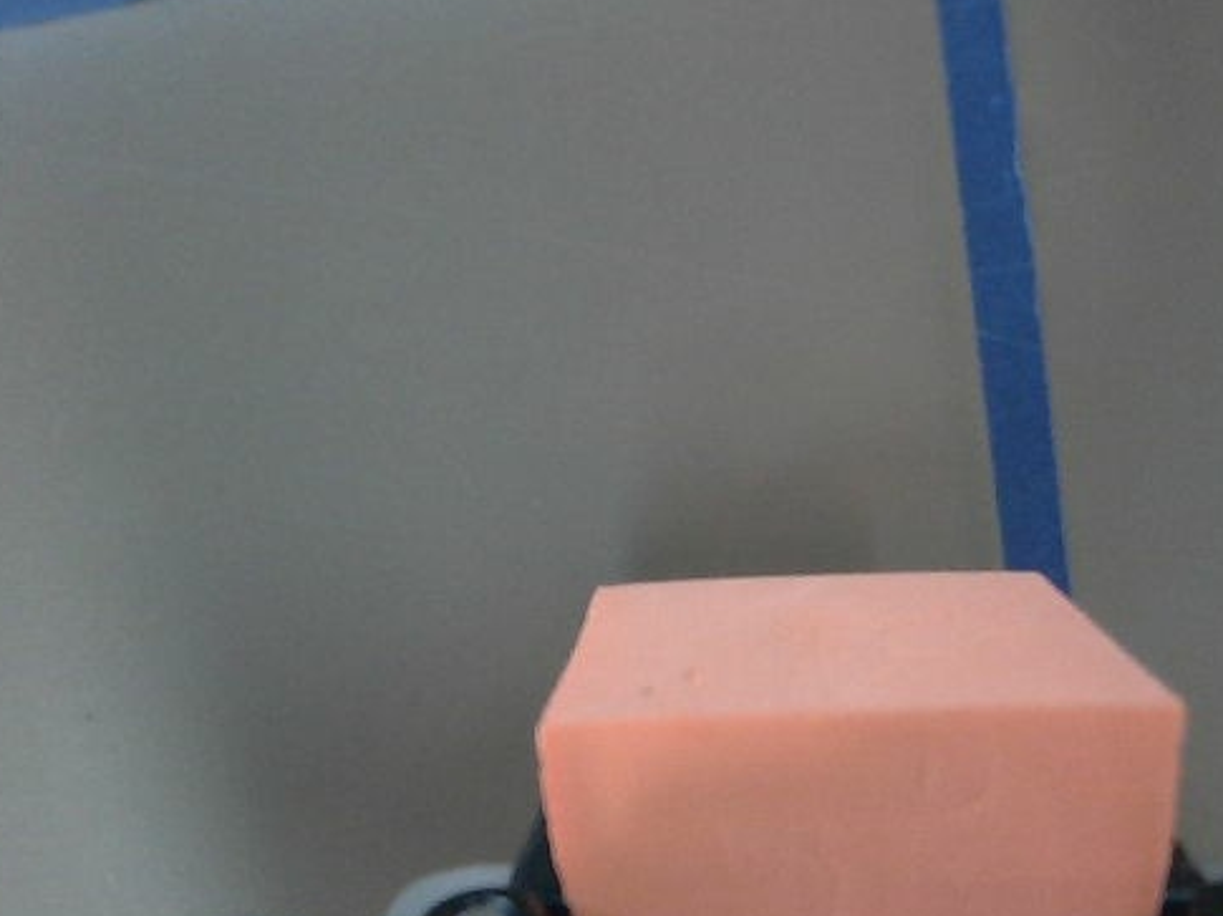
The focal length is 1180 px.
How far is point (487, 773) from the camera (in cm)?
20.0
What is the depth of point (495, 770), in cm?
20.0
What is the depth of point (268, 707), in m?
0.199
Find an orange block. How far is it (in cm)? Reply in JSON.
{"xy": [861, 813], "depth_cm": 12.0}
